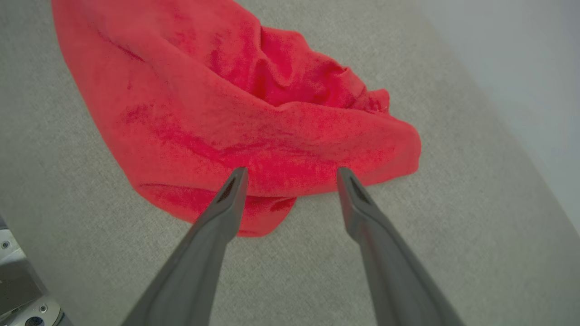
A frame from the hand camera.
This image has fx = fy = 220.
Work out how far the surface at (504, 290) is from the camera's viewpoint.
About 22.8 centimetres.
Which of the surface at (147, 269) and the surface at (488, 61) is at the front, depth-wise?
Should be the surface at (147, 269).
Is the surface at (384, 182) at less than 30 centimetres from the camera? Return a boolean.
true
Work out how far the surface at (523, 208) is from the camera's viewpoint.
Maybe 26.0 centimetres.
